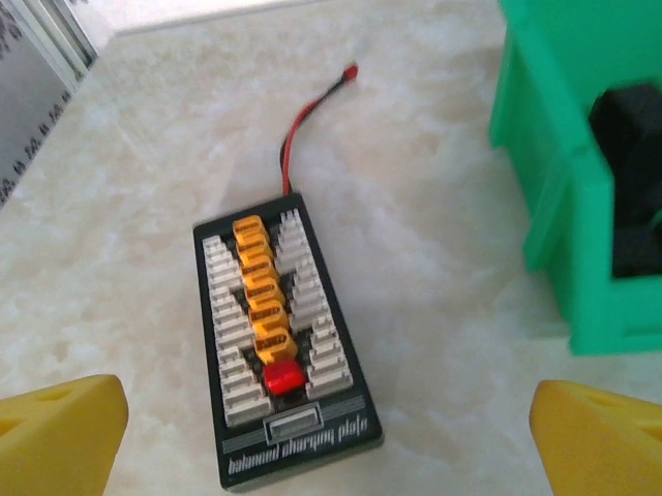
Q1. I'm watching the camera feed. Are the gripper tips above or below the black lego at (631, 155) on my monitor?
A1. below

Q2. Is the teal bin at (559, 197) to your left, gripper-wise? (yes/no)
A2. no

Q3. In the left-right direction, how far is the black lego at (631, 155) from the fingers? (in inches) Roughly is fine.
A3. 5 inches right

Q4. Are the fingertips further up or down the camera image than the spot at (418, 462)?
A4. up

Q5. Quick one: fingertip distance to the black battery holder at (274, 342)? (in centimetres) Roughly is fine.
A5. around 9 centimetres

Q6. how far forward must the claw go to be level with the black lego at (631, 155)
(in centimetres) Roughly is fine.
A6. around 10 centimetres

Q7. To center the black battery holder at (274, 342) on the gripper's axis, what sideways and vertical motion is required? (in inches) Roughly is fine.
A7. 1 inch left, 2 inches down

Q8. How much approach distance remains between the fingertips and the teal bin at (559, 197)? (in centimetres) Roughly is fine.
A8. around 8 centimetres

